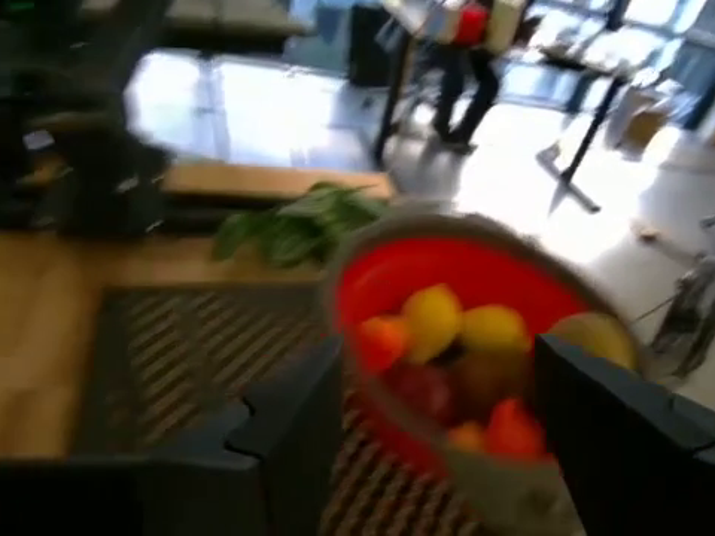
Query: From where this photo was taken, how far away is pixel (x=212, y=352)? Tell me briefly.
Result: From the lens, pixel (x=212, y=352) is about 479 mm away.
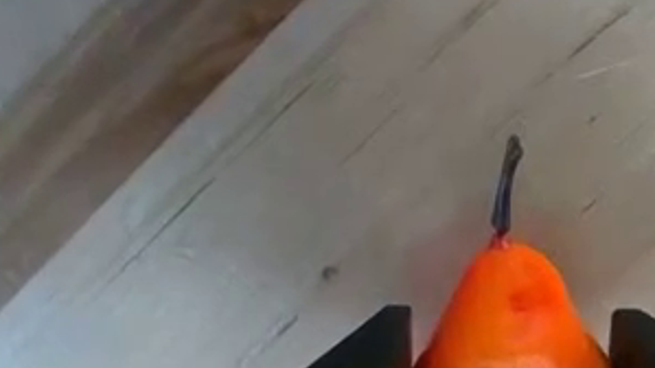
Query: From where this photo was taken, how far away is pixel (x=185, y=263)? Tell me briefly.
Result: From the lens, pixel (x=185, y=263) is about 110 mm away.
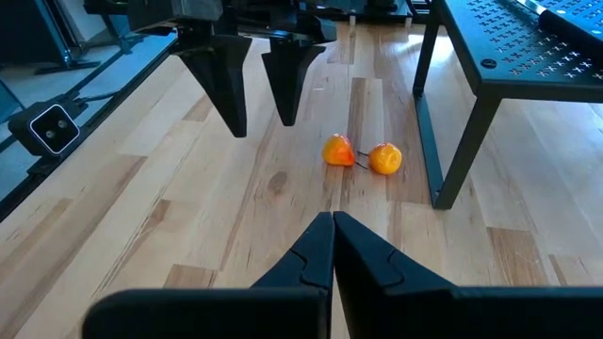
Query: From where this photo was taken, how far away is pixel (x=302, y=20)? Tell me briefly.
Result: From the lens, pixel (x=302, y=20) is about 262 mm away.
